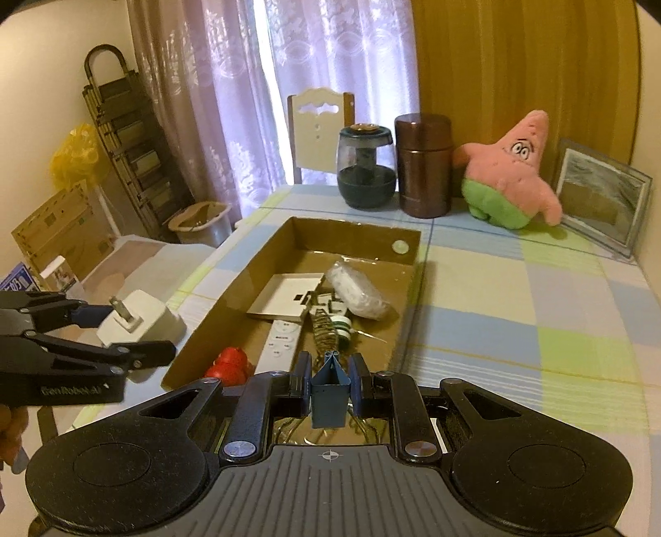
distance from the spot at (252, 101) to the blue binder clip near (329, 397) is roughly 171 cm
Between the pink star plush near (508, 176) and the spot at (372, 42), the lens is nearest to the pink star plush near (508, 176).
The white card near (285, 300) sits 42 cm from the camera.
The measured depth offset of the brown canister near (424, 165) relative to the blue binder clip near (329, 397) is 40 cm.
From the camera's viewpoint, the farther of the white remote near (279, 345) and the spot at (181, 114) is the spot at (181, 114).
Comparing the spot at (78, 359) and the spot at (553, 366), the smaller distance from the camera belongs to the spot at (78, 359).
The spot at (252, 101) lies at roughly 141 cm from the camera.
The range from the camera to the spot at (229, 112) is 150 cm.
